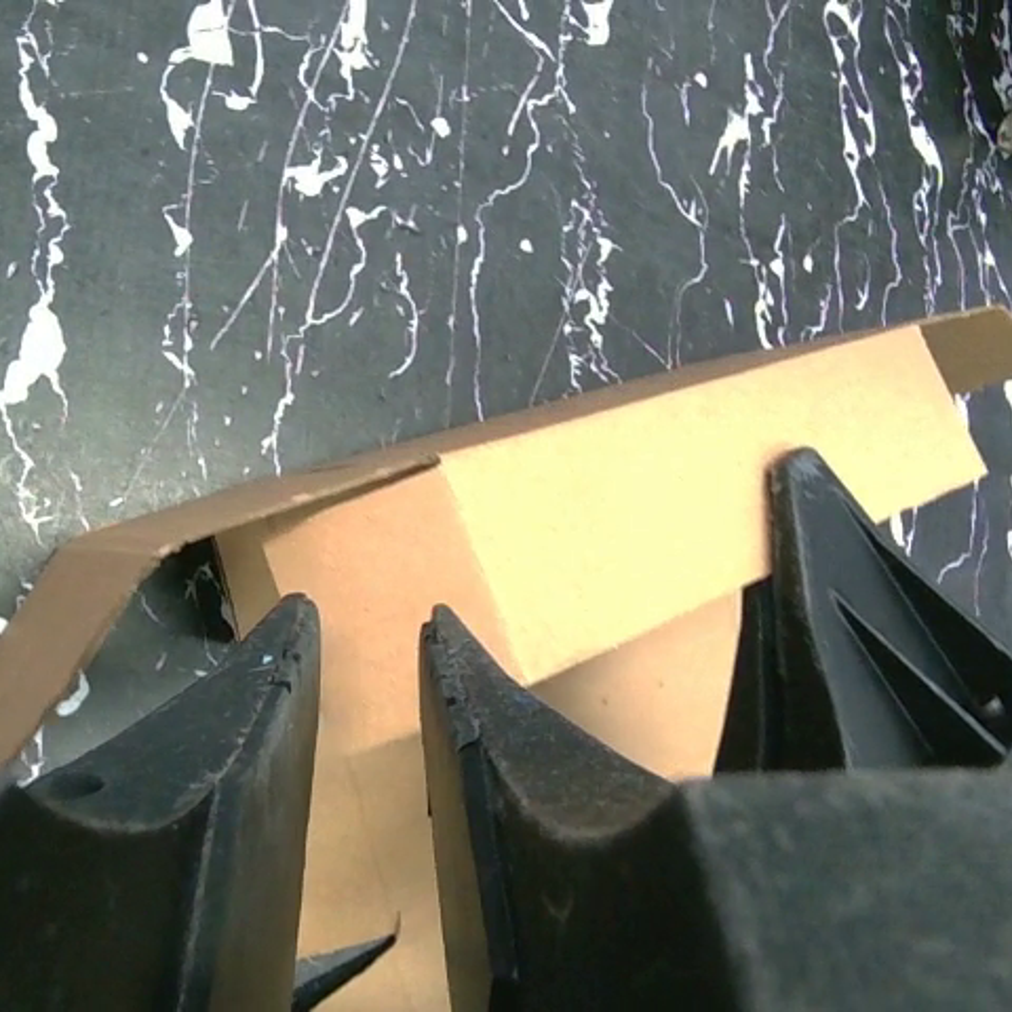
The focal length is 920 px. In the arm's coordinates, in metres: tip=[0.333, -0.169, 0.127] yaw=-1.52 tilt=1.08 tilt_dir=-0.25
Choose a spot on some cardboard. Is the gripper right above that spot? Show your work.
Cardboard: pixel (566, 517)
Spot straight below the gripper: (166, 624)
Error right in the image ~ 0.057 m
Error up in the image ~ 0.023 m
Image right, in the arm's axes = (cos(yaw), sin(yaw)) = (cos(-1.52), sin(-1.52)) = (0.051, -0.999)
Image up, in the arm's axes = (-sin(yaw), cos(yaw)) = (0.999, 0.051)
Move = error right * image right + error up * image up = 0.057 * (0.051, -0.999) + 0.023 * (0.999, 0.051) = (0.026, -0.056) m
New position = tip + move = (0.333, -0.169) + (0.026, -0.056) = (0.359, -0.225) m
Distance to move = sqrt(0.026**2 + (-0.056)**2) = 0.062 m
Lined up (within 0.02 m)? 0.062 >= 0.02, so no
